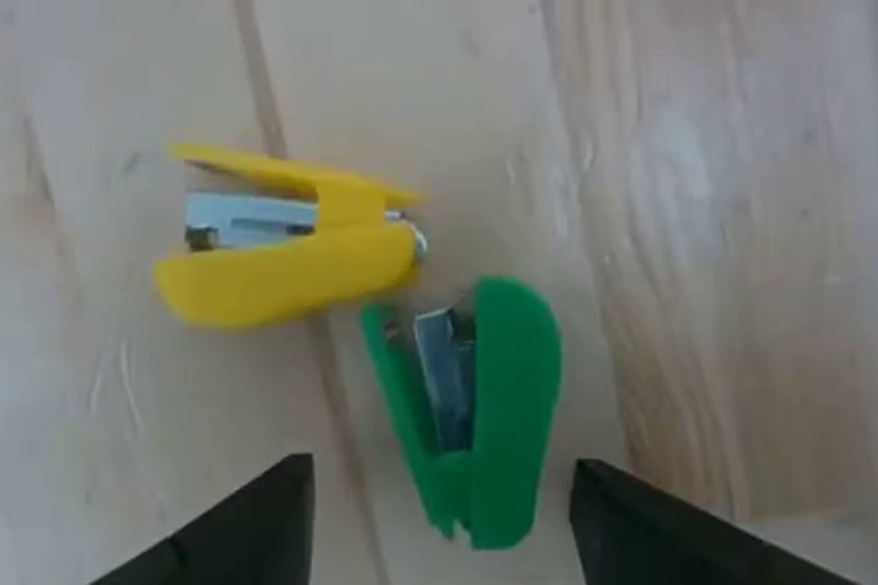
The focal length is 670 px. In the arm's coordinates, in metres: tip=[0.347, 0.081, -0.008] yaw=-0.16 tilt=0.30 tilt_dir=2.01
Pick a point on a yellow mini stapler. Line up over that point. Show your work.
Yellow mini stapler: pixel (306, 244)
Spot straight below the gripper: (449, 482)
Gap right in the picture ≈ -0.020 m
Gap up in the picture ≈ 0.037 m
Picture right, in the arm's axes = (cos(yaw), sin(yaw)) = (cos(-0.16), sin(-0.16)) = (0.987, -0.159)
Picture up, in the arm's axes = (-sin(yaw), cos(yaw)) = (0.159, 0.987)
Move = gap right × picture right + gap up × picture up = -0.020 × (0.987, -0.159) + 0.037 × (0.159, 0.987) = (-0.014, 0.040) m
Target = tip + move = (0.347, 0.081) + (-0.014, 0.040) = (0.333, 0.121) m
Distance to move = √((-0.014)² + 0.040²) = 0.042 m
Lined up to begin with (within 0.02 m)? 0.042 ≥ 0.02, so no
